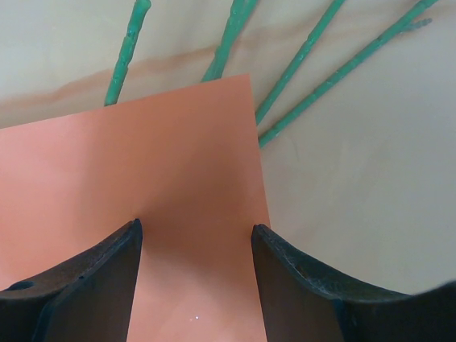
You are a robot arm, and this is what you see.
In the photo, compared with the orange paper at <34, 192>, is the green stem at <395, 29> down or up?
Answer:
up
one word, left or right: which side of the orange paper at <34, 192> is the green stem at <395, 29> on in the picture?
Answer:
right
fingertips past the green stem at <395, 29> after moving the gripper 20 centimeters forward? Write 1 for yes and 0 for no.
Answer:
1
